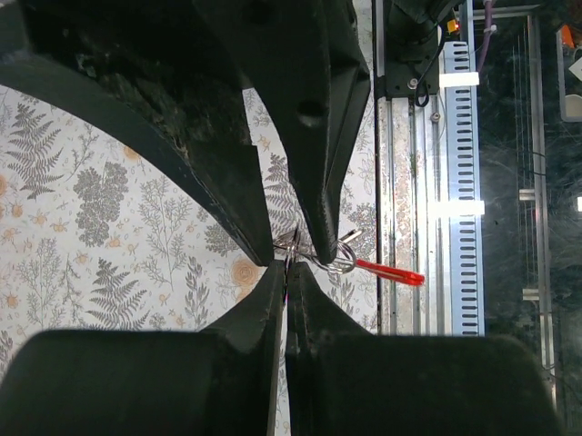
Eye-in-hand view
the spot at x=54, y=88 distance from lens ... 0.08 meters
sensor-to-spot at x=174, y=269 distance ... 0.51 meters
the spot at x=181, y=63 camera distance ... 0.11 meters
3D distance between the spot at x=180, y=272 and the spot at x=174, y=269 ... 0.01 meters
the spot at x=232, y=221 depth ... 0.13 meters
the spot at x=422, y=247 camera depth ... 0.47 meters
depth reading for the spot at x=180, y=272 ... 0.51 meters
